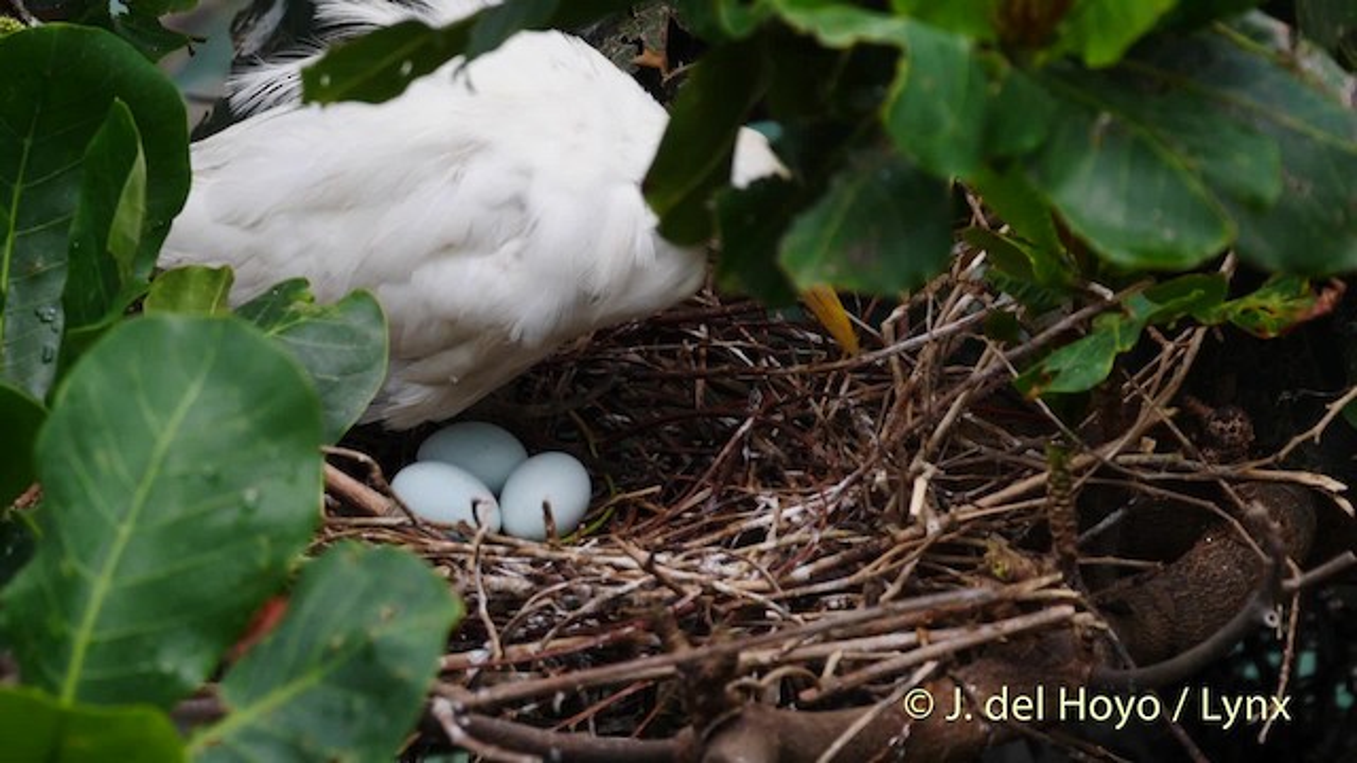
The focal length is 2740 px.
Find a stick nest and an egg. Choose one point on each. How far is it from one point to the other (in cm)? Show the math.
Stick nest: at (777, 511), depth: about 113.8 cm
Egg: at (476, 450), depth: about 123.7 cm
Gap in the image plane: about 13.4 cm
Depth gap = 123.7 - 113.8 = 9.9 cm
Straight-line distance = sqrt(gap in the image plane^2 + depth gap^2) = sqrt(13.4^2 + 9.9^2) = 16.7 cm
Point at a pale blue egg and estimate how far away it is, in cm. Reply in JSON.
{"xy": [446, 494], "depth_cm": 117.8}
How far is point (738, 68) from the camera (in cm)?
76.7
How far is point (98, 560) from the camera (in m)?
0.695
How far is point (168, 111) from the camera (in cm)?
82.6
